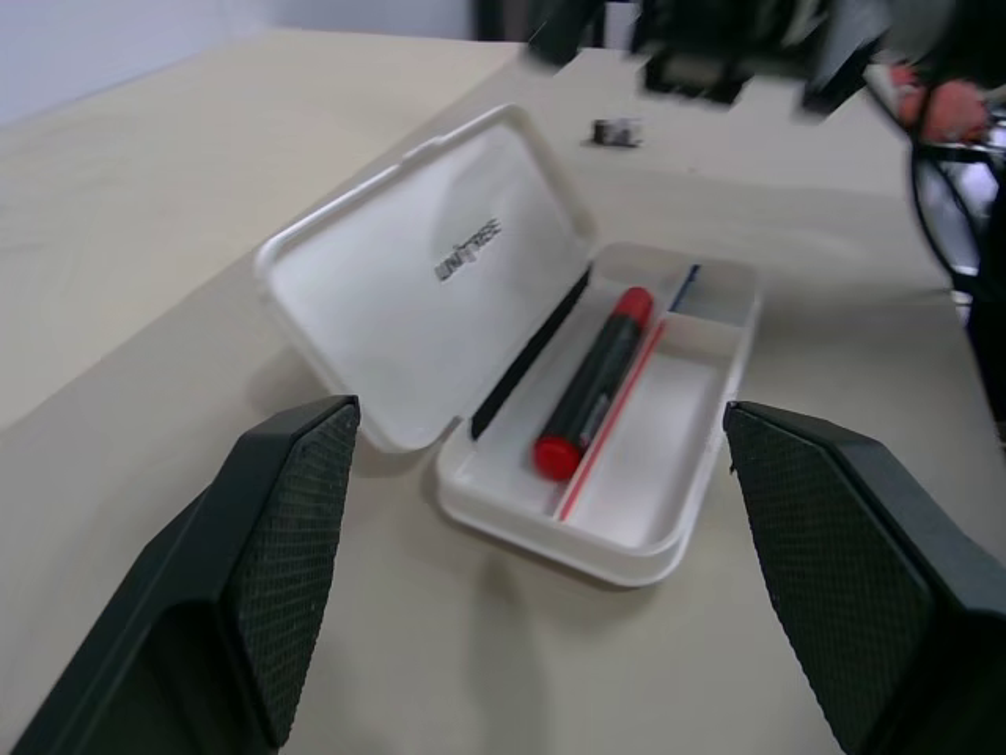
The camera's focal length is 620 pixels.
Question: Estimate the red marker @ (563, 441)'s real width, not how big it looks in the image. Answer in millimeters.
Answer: 17 mm

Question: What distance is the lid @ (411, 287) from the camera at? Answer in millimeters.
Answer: 238 mm

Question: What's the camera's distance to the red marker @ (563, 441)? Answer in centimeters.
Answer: 21.9 cm

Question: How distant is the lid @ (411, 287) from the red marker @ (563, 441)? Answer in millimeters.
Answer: 82 mm

